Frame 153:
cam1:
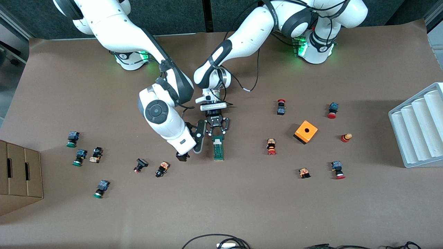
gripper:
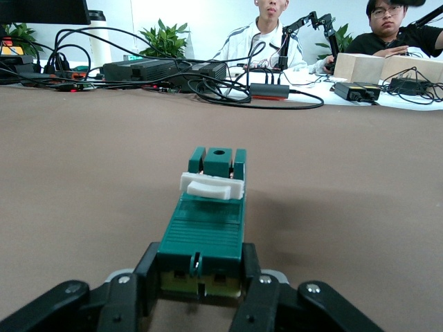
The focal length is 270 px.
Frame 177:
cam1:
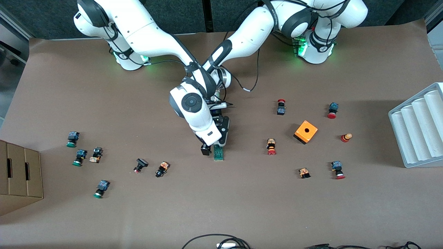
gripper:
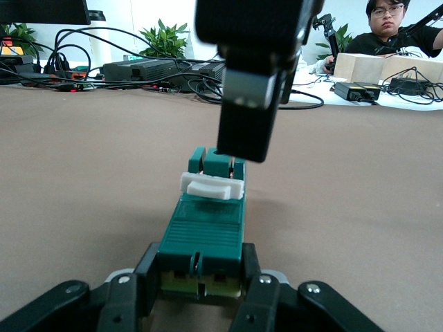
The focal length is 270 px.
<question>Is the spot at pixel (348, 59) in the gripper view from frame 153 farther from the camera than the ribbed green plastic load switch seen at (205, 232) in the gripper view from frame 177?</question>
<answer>Yep</answer>
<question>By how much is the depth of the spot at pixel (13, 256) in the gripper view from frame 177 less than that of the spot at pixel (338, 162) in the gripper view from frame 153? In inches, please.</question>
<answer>5.7 inches</answer>
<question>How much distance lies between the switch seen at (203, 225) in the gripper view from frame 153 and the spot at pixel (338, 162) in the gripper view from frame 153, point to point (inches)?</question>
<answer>~8.6 inches</answer>
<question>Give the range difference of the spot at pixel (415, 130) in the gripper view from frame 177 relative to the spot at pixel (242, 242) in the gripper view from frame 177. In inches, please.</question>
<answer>~11.7 inches</answer>
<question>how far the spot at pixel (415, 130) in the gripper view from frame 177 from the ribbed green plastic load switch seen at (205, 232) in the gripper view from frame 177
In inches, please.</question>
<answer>~17.6 inches</answer>
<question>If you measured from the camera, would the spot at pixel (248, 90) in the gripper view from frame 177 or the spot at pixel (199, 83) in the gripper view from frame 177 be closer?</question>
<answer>The spot at pixel (248, 90) in the gripper view from frame 177</answer>
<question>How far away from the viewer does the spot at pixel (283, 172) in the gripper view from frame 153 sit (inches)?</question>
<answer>~11.1 inches</answer>
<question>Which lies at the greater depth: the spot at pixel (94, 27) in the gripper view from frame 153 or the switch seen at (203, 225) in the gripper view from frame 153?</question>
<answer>The spot at pixel (94, 27) in the gripper view from frame 153</answer>
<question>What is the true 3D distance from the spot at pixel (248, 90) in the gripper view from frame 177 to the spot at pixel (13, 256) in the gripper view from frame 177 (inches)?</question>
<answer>~6.8 inches</answer>
